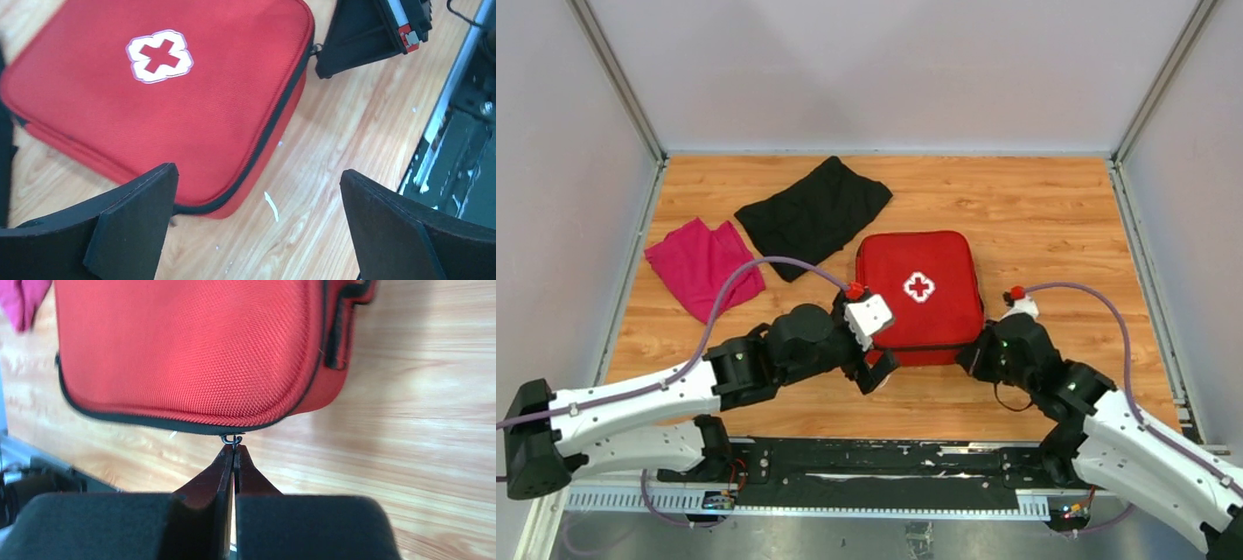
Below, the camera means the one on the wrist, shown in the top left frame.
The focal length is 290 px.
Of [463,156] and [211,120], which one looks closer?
[211,120]

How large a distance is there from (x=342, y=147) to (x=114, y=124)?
23.8 cm

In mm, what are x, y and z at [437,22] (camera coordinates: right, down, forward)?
(247, -154, 367)

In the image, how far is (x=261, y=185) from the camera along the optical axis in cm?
32.7

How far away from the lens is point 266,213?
31.8cm

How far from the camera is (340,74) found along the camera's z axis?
14.10 inches

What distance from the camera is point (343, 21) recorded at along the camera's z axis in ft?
0.760

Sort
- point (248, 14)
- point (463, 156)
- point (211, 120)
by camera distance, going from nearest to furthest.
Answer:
point (211, 120)
point (248, 14)
point (463, 156)

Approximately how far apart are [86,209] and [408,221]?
0.308 feet

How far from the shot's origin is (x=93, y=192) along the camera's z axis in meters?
0.343

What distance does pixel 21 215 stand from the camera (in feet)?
1.125

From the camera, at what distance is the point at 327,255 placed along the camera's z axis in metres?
0.300

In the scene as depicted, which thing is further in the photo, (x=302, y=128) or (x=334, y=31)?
(x=302, y=128)

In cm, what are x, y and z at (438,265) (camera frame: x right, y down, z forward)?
(4.5, 3.0, 6.7)

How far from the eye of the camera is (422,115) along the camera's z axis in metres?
0.333

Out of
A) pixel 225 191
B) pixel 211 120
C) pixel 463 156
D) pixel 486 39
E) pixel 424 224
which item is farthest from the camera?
pixel 486 39

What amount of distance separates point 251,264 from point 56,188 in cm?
24.4

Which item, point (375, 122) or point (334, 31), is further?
point (375, 122)

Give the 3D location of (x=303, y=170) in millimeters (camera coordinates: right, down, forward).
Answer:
(63, 35, 328)

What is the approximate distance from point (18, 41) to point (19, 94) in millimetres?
203

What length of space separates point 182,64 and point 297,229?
20.4 centimetres

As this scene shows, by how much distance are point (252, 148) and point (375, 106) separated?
0.602ft

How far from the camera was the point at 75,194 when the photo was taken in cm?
34.4
